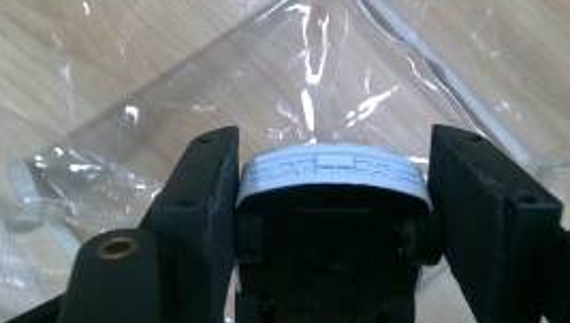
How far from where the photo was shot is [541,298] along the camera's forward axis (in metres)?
0.07

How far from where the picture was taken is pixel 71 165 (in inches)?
10.76

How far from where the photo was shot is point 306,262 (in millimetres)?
94

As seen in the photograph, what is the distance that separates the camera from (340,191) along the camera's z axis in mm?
90

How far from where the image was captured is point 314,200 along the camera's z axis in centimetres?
9.1

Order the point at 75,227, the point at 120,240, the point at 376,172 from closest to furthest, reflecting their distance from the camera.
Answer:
the point at 120,240 < the point at 376,172 < the point at 75,227

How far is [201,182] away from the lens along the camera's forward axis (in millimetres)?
80

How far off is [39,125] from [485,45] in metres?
0.29

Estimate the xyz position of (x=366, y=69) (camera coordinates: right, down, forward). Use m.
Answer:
(0.052, -0.059, 0.295)

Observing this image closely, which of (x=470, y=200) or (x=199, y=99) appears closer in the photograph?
(x=470, y=200)

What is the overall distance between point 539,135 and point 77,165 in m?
0.28

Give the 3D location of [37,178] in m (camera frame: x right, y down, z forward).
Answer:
(-0.143, 0.009, 0.271)

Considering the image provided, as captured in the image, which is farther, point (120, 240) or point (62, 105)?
point (62, 105)

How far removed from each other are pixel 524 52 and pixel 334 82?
0.432ft

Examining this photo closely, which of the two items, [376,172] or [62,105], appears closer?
[376,172]

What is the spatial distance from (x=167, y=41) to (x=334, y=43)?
107mm

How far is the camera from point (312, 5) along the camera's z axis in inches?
11.97

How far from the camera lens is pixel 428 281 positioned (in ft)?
0.87

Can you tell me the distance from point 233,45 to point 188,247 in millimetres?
240

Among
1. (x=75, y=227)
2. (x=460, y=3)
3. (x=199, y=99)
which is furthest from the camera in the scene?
(x=460, y=3)

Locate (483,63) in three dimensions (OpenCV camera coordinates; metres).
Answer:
(0.131, -0.065, 0.299)

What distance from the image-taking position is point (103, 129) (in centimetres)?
27.9

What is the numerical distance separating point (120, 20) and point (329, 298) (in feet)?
0.85
